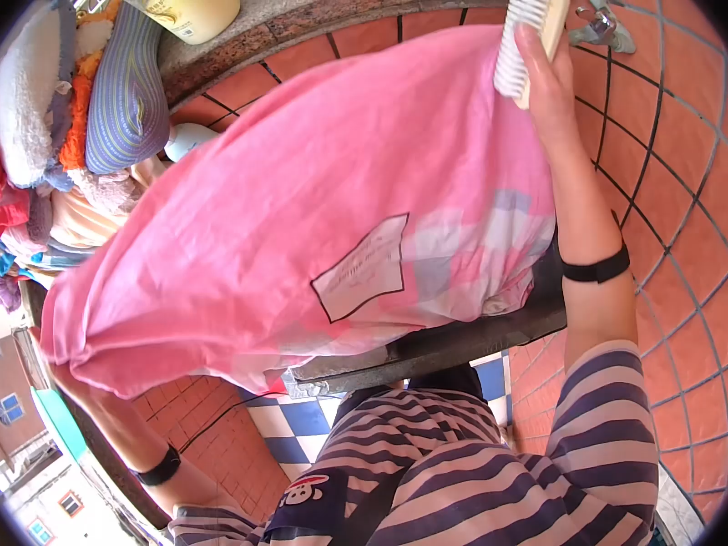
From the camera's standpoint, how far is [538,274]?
1.834ft

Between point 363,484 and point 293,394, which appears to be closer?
point 363,484

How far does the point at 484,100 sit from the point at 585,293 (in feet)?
0.721

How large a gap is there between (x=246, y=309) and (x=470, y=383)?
1.681 feet

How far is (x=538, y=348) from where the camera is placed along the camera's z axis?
35.73 inches

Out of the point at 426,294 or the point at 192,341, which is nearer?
the point at 192,341

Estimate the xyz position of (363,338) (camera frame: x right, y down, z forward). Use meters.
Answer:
(0.000, 0.101, 0.419)

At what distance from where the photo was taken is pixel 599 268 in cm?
19.0

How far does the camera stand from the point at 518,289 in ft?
1.792

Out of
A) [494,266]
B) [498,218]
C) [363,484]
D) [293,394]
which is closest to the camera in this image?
[363,484]

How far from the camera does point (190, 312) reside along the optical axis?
9.22 inches

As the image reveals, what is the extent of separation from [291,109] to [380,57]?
7.3 cm

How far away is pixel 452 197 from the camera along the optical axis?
13.67 inches

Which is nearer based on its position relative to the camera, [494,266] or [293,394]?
[494,266]

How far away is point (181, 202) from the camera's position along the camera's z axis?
0.152 meters

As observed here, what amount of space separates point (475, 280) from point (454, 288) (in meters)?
0.046

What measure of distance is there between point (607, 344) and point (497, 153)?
25.7 centimetres

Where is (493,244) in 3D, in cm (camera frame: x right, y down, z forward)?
(22.3, -4.9, 44.1)

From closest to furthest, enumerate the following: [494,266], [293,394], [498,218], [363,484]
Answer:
[363,484]
[498,218]
[494,266]
[293,394]

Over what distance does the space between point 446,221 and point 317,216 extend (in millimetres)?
213

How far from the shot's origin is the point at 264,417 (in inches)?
55.28

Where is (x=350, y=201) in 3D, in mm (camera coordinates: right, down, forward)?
(-12, -65, 246)

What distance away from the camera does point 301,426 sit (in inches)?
55.88
